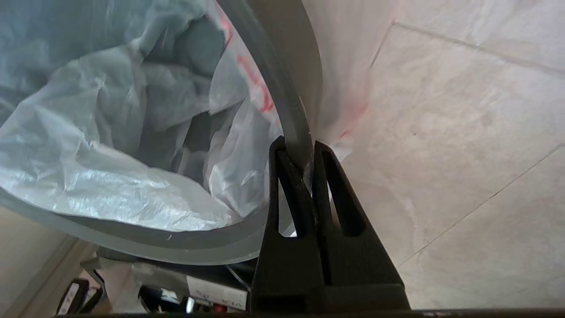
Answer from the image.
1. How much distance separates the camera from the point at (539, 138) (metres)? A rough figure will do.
approx. 0.40 metres
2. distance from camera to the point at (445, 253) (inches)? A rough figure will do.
approx. 26 inches
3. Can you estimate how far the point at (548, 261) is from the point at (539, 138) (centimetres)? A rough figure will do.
approx. 38 centimetres
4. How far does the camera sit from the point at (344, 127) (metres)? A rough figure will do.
approx. 0.46 metres
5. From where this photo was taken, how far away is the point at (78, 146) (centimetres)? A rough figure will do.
approx. 18 centimetres
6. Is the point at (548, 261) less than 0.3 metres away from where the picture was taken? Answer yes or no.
no
